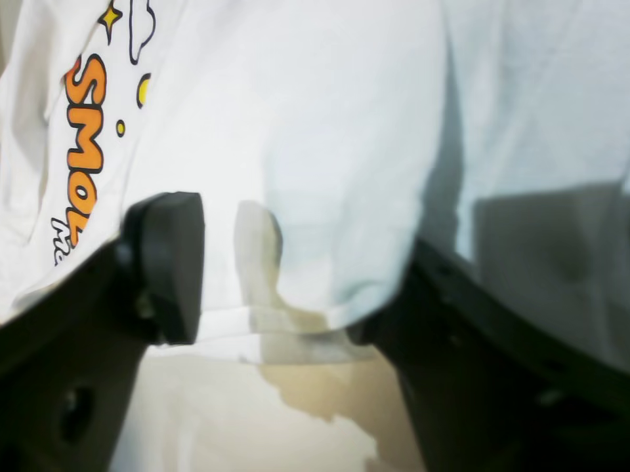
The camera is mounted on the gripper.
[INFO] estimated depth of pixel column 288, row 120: 5.2 inches.
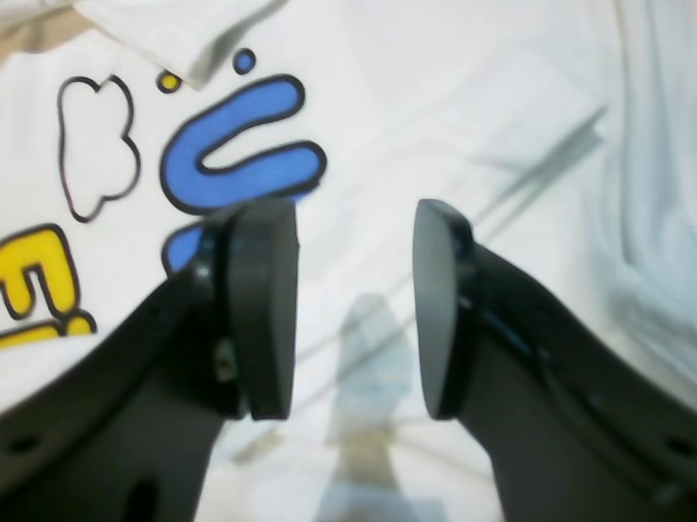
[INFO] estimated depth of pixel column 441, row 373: 3.7 inches.
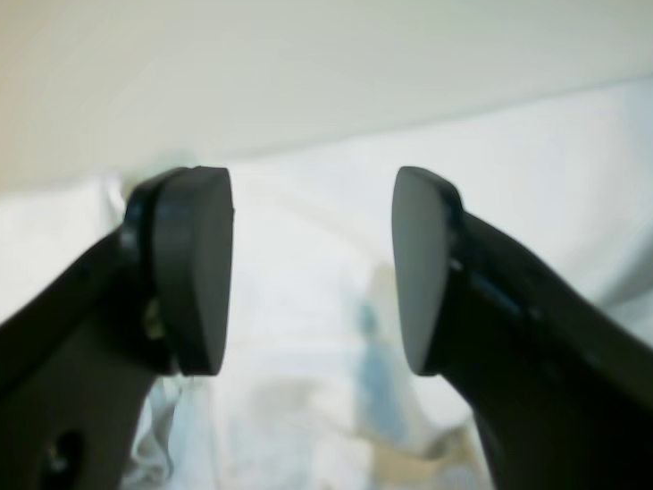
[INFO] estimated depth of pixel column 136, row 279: 3.3 inches.
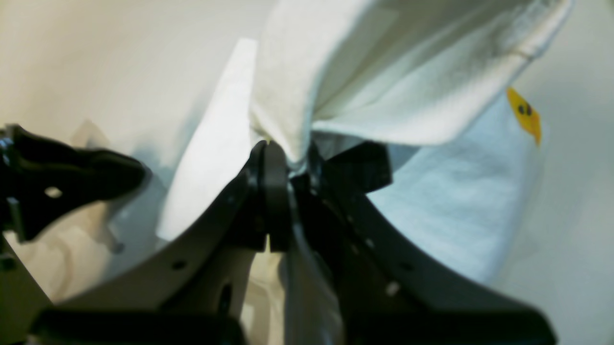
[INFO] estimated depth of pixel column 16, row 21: 13.4 inches.
